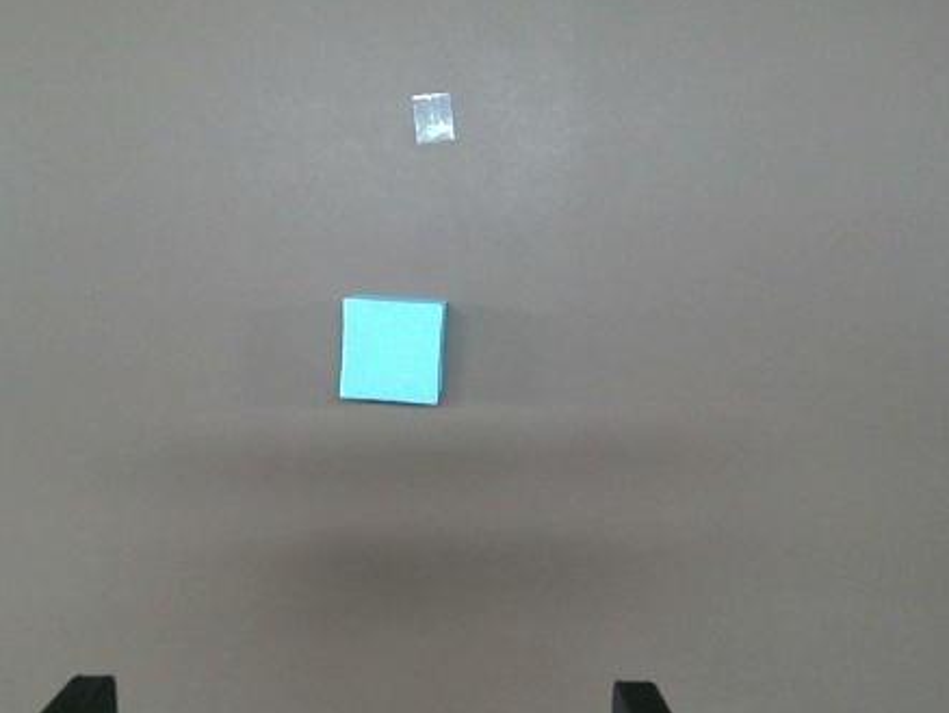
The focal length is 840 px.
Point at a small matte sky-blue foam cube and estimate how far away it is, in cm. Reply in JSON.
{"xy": [393, 336], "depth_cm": 50.3}
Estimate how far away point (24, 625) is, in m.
0.590
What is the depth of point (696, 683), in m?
0.574
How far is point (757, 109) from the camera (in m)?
0.521
